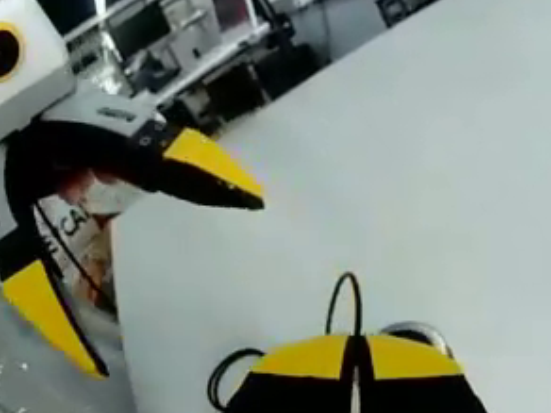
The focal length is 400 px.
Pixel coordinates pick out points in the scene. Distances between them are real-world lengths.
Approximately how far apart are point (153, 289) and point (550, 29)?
521mm

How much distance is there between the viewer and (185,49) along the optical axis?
3.851 meters

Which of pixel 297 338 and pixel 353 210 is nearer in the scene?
pixel 297 338

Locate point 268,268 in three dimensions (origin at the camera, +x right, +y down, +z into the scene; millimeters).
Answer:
(-6, 45, 290)

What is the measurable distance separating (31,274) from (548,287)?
22.3cm

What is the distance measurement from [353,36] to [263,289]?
7.012 feet

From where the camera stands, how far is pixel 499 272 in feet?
0.586

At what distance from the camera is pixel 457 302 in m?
0.180

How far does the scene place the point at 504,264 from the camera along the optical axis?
180 mm

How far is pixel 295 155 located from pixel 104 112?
0.266 metres

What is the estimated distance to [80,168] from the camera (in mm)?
194

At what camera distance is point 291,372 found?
0.289 feet

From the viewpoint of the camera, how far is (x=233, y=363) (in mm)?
230

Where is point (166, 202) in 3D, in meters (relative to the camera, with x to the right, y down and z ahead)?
(-0.143, -0.001, 0.514)

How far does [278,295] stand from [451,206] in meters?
0.126

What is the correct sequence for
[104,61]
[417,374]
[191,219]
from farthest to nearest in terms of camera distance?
[104,61] → [191,219] → [417,374]

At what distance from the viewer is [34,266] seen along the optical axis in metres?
0.138

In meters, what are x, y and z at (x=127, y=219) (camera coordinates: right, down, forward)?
(-0.211, 0.025, 0.544)

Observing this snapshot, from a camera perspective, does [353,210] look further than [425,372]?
Yes

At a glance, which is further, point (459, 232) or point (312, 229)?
point (312, 229)

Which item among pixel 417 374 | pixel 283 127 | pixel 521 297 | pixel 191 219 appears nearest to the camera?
pixel 417 374

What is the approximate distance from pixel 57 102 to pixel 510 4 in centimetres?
64.8

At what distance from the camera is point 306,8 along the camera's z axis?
223.3 centimetres
